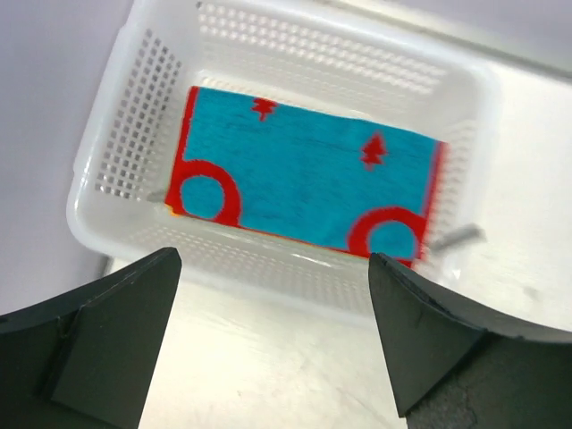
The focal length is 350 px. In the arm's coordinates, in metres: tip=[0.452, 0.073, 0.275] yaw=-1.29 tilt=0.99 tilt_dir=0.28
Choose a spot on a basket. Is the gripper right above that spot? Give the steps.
Basket: pixel (295, 40)
Spot straight below the gripper: (281, 256)
Offset right in the image ≈ 0.013 m
Offset up in the image ≈ 0.221 m
Image right, in the arm's axes = (cos(yaw), sin(yaw)) = (cos(-1.29), sin(-1.29)) = (0.277, -0.961)
Image up, in the arm's axes = (-sin(yaw), cos(yaw)) = (0.961, 0.277)
Move = offset right * image right + offset up * image up = 0.013 * (0.277, -0.961) + 0.221 * (0.961, 0.277) = (0.216, 0.049) m
Target = tip + move = (0.452, 0.073) + (0.216, 0.049) = (0.668, 0.122) m
Length of the move = sqrt(0.216^2 + 0.049^2) = 0.221 m
Lined up (within 0.02 m)? 0.221 >= 0.02, so no
